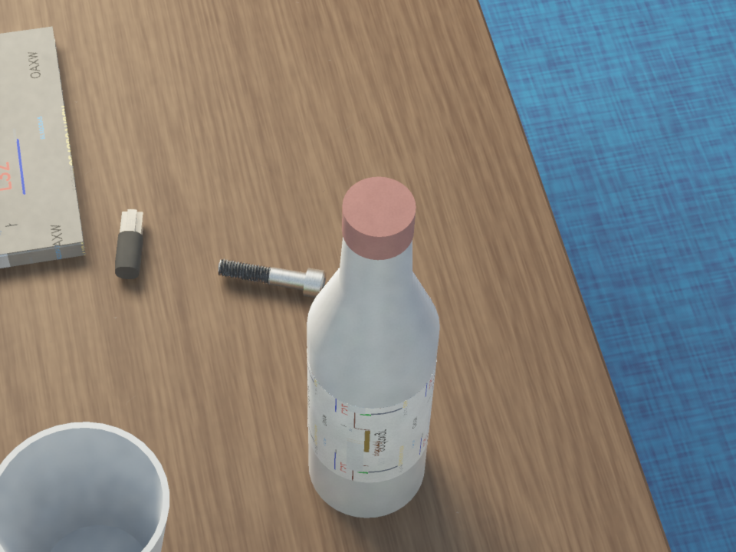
Looking at this photo, what's the depth of the bolt at (275, 276)?
The depth of the bolt at (275, 276) is 0.970 metres.

What's the z-distance of the bottle at (371, 359) from the camera?
The bottle at (371, 359) appears at a camera distance of 0.783 metres.

I'd like the distance from the camera to the plug at (129, 244).
Along the camera's viewing axis, the plug at (129, 244) is 0.978 metres out.

